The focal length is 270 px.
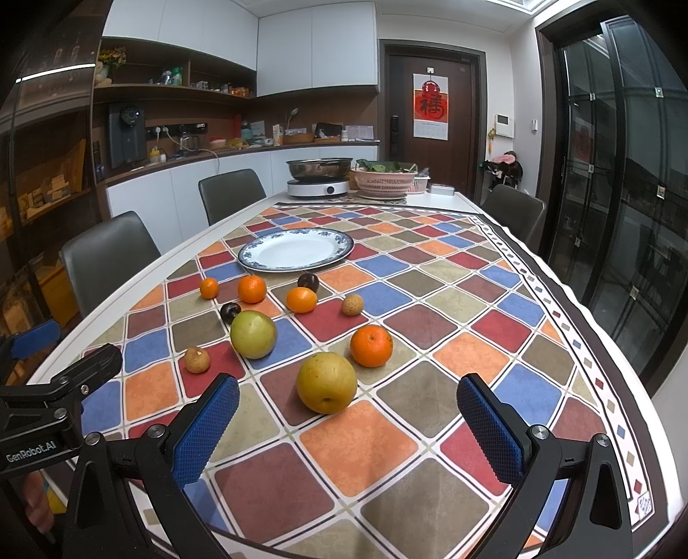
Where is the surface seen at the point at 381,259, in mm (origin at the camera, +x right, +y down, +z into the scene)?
(58, -63, 461)

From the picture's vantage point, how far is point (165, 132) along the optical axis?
1.163 metres

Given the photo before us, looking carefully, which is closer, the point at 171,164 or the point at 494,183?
the point at 171,164

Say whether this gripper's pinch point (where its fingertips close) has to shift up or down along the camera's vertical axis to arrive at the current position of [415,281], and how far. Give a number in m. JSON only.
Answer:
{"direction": "up", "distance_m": 0.058}

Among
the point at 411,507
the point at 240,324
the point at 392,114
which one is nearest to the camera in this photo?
the point at 411,507

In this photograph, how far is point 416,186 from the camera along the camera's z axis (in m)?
1.043

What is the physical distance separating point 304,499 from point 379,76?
237.0cm

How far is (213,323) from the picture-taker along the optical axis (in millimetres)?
308

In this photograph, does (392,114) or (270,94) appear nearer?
(270,94)

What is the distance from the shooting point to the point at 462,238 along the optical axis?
1.880 feet

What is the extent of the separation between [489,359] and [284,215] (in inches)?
26.79

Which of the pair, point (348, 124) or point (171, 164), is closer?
point (171, 164)

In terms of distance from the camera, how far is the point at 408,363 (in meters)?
0.252

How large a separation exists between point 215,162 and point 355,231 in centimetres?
122.8

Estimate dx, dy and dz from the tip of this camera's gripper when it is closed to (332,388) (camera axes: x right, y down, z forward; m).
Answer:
(-0.012, 0.030, 0.054)

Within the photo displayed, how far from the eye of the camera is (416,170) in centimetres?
94.7

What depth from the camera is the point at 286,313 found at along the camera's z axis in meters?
0.327

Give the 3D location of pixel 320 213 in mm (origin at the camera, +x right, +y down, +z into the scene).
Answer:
(-80, -246, 756)

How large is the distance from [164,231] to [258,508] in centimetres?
126.4

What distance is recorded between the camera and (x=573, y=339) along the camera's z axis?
264 millimetres

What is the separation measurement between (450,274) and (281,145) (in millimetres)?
2051

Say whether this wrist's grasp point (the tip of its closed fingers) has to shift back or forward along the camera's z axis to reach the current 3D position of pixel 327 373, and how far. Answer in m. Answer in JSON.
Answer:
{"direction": "forward", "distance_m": 0.058}

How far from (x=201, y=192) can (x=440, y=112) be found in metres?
2.208

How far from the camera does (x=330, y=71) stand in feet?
4.996

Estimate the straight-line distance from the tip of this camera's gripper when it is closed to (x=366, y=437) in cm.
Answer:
9.2

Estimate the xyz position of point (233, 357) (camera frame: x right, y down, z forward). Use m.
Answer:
(-0.122, 0.065, 0.259)

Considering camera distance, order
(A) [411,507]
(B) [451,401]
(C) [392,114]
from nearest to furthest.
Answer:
(A) [411,507]
(B) [451,401]
(C) [392,114]
